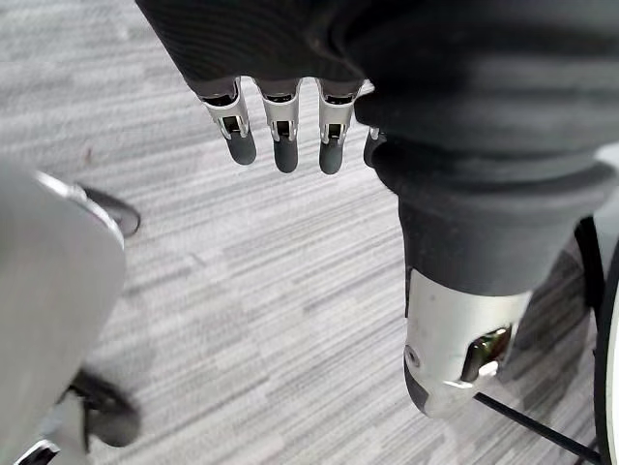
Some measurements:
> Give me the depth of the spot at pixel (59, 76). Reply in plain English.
The spot at pixel (59, 76) sits 46.7 centimetres from the camera.
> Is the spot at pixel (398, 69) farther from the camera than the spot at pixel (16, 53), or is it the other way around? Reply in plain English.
Ranking the spot at pixel (398, 69) and the spot at pixel (16, 53) by depth, the farther comes out as the spot at pixel (16, 53).
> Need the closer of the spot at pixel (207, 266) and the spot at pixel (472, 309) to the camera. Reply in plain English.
Of the spot at pixel (472, 309) and the spot at pixel (207, 266), the one nearer the lens is the spot at pixel (472, 309).
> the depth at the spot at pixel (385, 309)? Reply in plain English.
The distance between the lens and the spot at pixel (385, 309) is 74.2 centimetres.
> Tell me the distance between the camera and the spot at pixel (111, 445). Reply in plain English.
From the viewpoint of this photo, the spot at pixel (111, 445) is 51.9 centimetres away.
